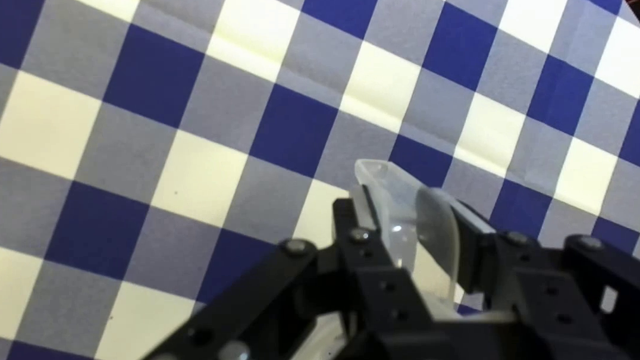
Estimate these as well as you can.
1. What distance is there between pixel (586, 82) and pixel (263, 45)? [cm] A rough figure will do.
Approximately 22 centimeters.
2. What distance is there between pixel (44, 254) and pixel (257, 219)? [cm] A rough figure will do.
Approximately 11 centimeters.
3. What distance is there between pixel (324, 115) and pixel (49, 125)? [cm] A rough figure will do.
Approximately 15 centimeters.
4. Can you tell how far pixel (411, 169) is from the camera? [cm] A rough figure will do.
Approximately 27 centimeters.
